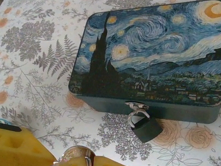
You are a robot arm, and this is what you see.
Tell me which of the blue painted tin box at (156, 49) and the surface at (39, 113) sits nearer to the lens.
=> The blue painted tin box at (156, 49) is nearer the lens.
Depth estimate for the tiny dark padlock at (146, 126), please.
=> About 10.5 inches.
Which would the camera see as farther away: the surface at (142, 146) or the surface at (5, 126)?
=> It would be the surface at (142, 146).
